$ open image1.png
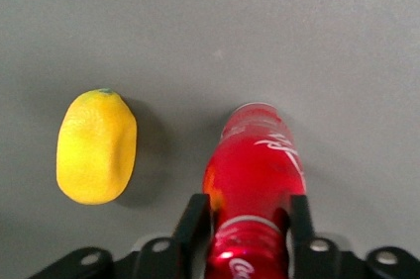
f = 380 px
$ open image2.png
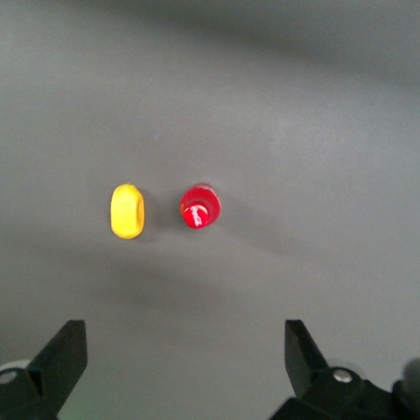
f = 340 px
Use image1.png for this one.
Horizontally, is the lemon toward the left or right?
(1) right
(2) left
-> 2
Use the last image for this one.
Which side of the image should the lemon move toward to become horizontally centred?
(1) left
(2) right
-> 2
